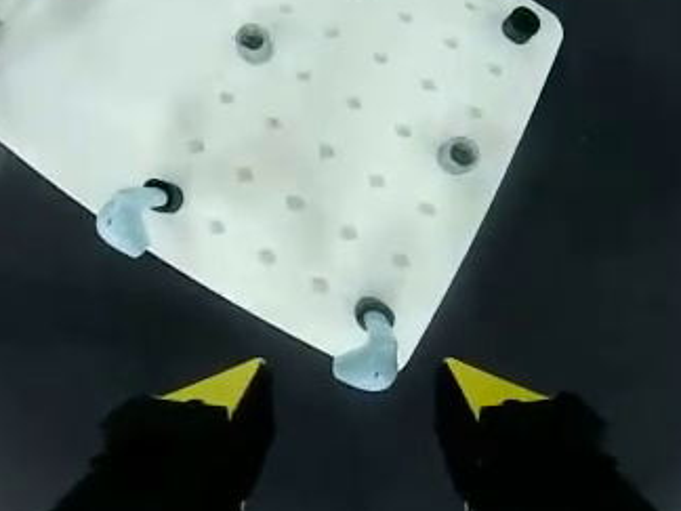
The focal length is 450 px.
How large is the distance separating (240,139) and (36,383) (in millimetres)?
137

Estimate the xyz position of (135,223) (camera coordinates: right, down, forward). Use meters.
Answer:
(-0.058, -0.008, 0.116)

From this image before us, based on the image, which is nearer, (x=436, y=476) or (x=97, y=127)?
(x=97, y=127)

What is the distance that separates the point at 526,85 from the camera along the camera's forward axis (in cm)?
15.0

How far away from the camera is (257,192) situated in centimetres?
14.7

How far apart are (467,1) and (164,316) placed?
0.17m

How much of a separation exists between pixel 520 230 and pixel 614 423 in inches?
4.24

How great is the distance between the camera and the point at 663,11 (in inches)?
6.17

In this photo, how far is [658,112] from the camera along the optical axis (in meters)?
0.16

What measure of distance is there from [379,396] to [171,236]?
9.4 cm

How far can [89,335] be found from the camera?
15.3 centimetres

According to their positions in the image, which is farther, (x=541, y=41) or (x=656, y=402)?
(x=656, y=402)

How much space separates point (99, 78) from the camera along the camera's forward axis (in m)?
0.14

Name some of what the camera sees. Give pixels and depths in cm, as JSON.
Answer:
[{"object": "uninserted earbud", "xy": [370, 362], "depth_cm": 11.9}]

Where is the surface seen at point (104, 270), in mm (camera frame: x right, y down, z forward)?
(-89, 8, 152)

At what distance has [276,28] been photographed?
14.4 centimetres

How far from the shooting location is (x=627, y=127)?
15.9 cm
